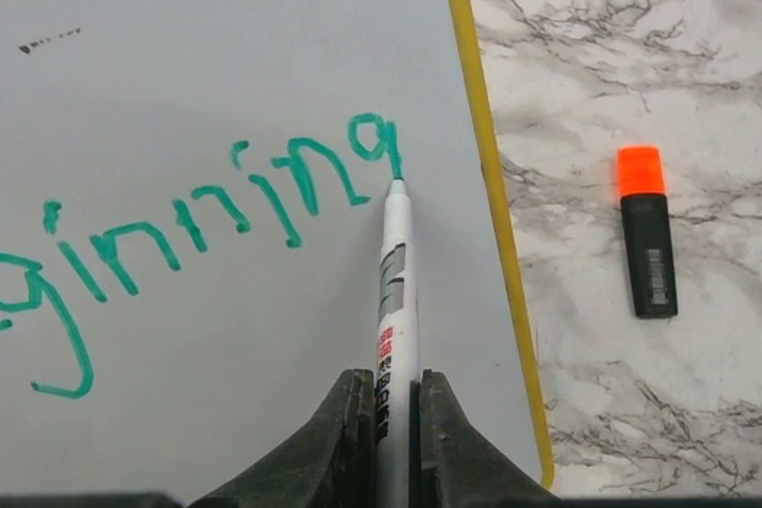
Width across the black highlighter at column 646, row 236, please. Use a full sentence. The black highlighter at column 646, row 236 has a width of 26 mm.
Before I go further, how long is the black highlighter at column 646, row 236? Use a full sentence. Along its longest axis, the black highlighter at column 646, row 236 measures 107 mm.
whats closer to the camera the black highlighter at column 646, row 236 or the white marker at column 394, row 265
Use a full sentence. Between the black highlighter at column 646, row 236 and the white marker at column 394, row 265, the one that comes first in depth is the white marker.
